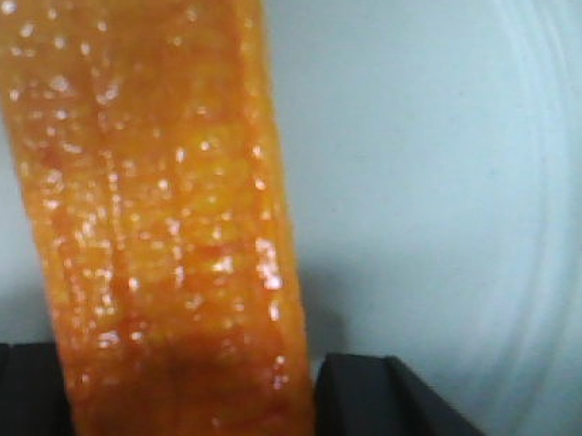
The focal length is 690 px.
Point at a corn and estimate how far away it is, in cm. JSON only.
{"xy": [144, 192], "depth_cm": 9.4}
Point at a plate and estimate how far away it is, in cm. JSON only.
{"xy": [454, 149], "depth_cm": 14.0}
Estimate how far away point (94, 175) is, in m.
0.09
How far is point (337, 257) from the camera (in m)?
0.14
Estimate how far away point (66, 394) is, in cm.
10.1
